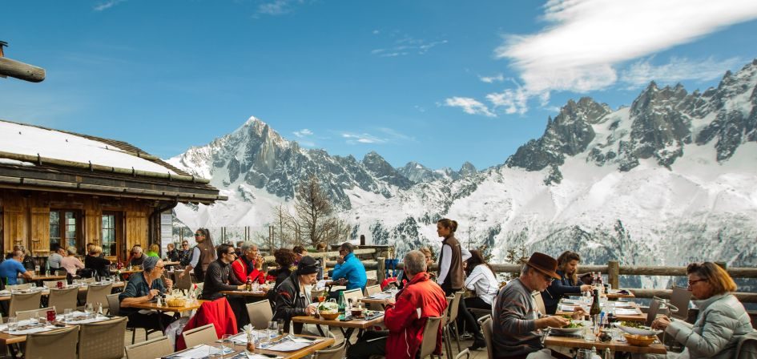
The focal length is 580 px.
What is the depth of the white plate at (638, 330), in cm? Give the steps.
Edges: (615, 325), (660, 333)
True span ≈ 33.1 cm
Apparent span = sqrt((660 - 615)^2 + (333 - 325)^2) = 46 px
Depth = focal length * true span / apparent span = 580 * 33.1 / 46 = 417.3 cm
